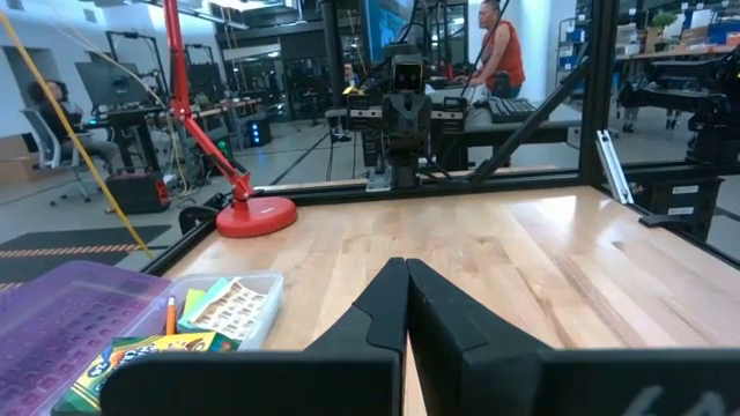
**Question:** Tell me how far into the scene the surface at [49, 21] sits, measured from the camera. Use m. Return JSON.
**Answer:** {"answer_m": 4.438}

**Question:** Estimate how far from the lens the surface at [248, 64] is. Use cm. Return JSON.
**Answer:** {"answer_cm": 501.0}

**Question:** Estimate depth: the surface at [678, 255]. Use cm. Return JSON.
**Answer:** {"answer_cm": 45.6}

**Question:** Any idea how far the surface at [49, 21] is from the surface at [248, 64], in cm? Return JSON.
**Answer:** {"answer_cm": 228.5}

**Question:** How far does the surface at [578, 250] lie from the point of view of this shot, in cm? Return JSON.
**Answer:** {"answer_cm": 49.5}

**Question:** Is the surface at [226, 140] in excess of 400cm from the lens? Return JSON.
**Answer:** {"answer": true}

